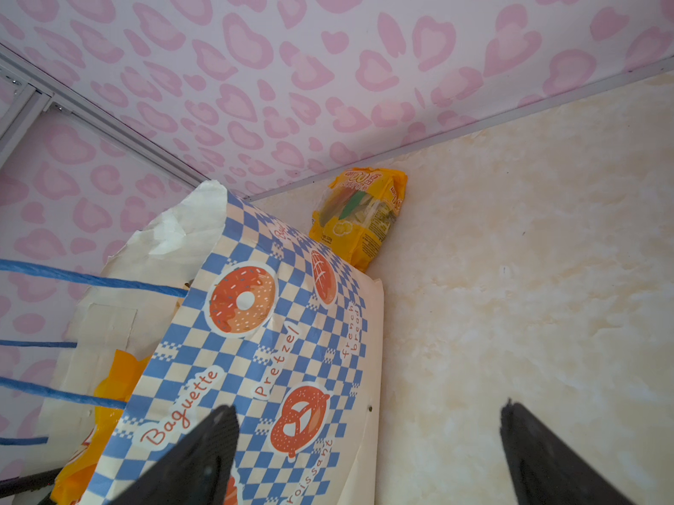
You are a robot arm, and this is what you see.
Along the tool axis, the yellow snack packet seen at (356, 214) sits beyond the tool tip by 35.0 cm.
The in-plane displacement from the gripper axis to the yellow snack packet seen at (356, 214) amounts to 1.1 cm to the left and 5.2 cm down.
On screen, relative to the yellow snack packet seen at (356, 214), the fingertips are lower.
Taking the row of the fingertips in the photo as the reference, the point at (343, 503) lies below it.
